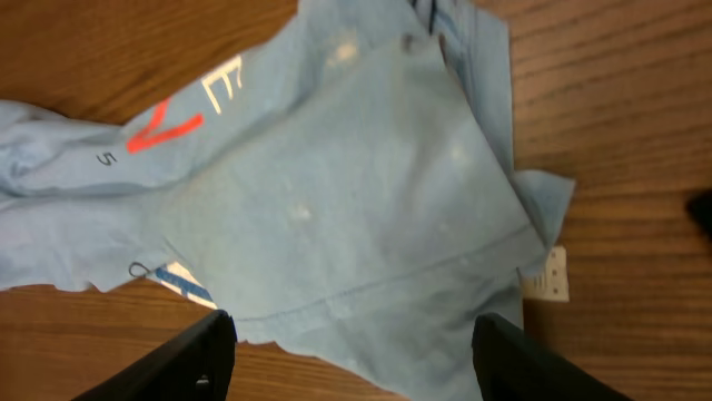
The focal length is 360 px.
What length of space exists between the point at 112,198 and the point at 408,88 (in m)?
0.228

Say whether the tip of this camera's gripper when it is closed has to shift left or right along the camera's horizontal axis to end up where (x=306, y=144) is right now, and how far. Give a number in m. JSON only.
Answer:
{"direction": "left", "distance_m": 0.025}

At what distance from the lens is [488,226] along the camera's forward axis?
17.1 cm

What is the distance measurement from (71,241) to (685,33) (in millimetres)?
395

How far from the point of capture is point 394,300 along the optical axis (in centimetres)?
19.5

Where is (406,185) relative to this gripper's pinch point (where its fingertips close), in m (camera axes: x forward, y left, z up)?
(0.084, -0.027, 0.041)

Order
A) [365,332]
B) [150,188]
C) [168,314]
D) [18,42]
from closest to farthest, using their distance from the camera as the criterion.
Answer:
1. [365,332]
2. [150,188]
3. [168,314]
4. [18,42]

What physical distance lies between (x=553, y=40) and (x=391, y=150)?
0.296 feet

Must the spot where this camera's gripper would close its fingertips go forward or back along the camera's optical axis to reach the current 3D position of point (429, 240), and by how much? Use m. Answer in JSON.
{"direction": "forward", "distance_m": 0.086}

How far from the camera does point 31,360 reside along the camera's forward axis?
349 mm

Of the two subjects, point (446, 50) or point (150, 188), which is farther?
point (150, 188)

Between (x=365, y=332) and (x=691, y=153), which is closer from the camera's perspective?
(x=691, y=153)

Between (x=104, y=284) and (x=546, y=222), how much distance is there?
1.040 feet

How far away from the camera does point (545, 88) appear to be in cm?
16.9

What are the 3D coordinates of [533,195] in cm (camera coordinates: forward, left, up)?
(17.3, -8.7, 0.2)

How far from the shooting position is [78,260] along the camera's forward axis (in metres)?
0.285

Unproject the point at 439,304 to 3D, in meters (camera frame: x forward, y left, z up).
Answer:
(0.188, -0.045, -0.055)

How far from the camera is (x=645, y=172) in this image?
0.522 ft

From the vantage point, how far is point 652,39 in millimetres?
153

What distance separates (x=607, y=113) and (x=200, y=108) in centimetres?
22.7

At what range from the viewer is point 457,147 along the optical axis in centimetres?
16.9

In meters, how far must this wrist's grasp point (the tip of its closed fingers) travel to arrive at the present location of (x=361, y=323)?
0.115

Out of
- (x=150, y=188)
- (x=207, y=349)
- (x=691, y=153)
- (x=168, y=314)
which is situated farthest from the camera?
(x=168, y=314)

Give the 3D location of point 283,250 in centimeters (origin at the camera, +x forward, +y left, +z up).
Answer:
(21.5, 4.1, -3.0)

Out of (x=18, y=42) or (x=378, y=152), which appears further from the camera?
(x=18, y=42)

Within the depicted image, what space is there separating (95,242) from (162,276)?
61mm

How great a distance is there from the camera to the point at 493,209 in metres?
0.169
